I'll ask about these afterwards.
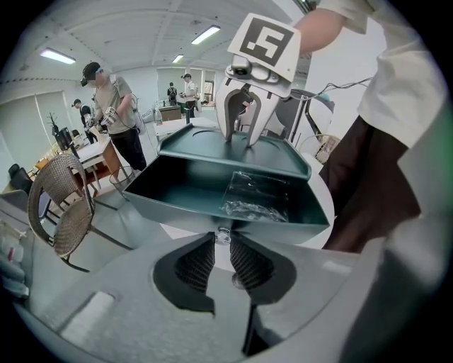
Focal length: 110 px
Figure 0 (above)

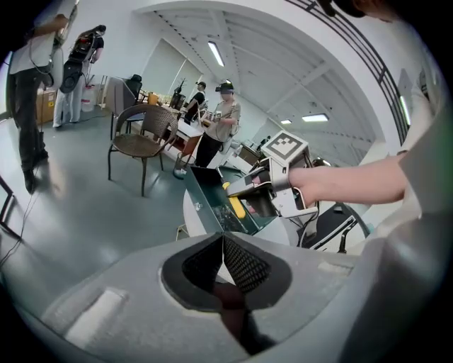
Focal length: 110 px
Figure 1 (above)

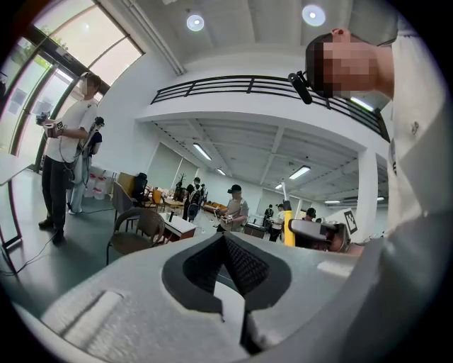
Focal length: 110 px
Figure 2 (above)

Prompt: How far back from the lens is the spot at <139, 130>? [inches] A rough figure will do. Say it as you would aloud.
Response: one hundred fifteen inches

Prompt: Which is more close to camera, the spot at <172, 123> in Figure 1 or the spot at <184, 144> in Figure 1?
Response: the spot at <172, 123> in Figure 1

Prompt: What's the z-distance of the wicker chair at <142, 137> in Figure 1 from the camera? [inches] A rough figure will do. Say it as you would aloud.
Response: thirty-four inches

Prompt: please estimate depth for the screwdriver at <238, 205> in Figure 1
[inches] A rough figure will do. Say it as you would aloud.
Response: nine inches

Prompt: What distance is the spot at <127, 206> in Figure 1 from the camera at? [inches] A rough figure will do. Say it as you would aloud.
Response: twenty-seven inches

